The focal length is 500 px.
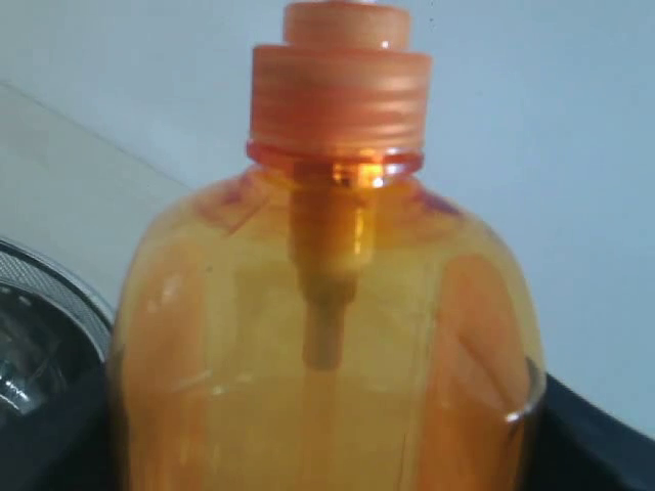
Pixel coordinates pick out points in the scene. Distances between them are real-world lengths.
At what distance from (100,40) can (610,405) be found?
0.63 meters

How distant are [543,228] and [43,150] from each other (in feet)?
1.57

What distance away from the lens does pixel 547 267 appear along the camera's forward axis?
0.47 meters

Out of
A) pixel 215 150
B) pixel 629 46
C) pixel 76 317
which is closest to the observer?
pixel 76 317

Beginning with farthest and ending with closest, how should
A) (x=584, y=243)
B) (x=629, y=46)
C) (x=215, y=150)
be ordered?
(x=215, y=150) → (x=584, y=243) → (x=629, y=46)

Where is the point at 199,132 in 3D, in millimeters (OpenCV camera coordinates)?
(-131, -95, 519)

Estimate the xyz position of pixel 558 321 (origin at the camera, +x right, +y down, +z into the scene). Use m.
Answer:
(0.221, 0.092, 0.485)

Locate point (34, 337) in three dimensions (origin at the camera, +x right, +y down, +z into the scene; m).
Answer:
(-0.130, 0.050, 0.226)

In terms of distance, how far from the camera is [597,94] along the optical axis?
0.41 metres

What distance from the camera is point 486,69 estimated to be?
422 millimetres

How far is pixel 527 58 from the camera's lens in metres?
0.41

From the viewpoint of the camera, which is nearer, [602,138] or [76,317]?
[76,317]

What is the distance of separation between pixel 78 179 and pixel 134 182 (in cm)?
5.3

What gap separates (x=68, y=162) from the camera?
0.50 metres

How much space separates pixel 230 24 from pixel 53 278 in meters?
0.31

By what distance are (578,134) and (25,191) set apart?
464 millimetres

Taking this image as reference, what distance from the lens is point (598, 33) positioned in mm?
390

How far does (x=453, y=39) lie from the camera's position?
421mm

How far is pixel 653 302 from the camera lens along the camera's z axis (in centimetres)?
45.3

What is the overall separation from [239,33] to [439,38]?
18.2 centimetres

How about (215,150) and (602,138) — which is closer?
(602,138)

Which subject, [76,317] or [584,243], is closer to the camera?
[76,317]

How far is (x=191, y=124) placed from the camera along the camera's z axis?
0.52 metres
